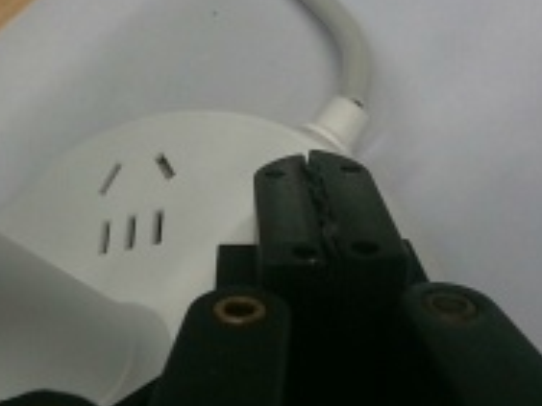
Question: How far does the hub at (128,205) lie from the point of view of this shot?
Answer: It's roughly 5.3 inches from the lens.

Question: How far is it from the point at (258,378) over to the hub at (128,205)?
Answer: About 3.1 inches.

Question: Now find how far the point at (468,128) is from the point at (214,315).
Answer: Just about 3.7 inches.

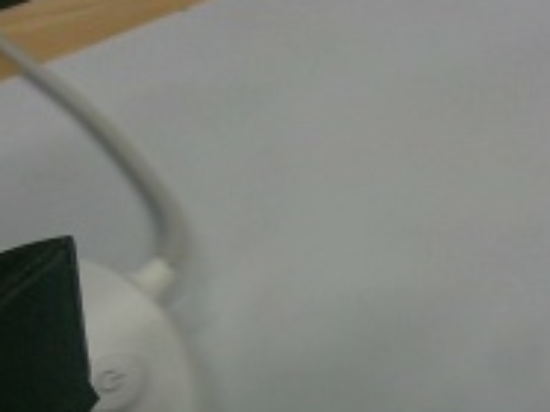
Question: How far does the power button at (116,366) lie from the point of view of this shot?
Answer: It's roughly 6.1 inches from the lens.

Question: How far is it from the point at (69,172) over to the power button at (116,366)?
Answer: About 4.5 inches.

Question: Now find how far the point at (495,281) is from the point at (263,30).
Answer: Just about 6.8 inches.

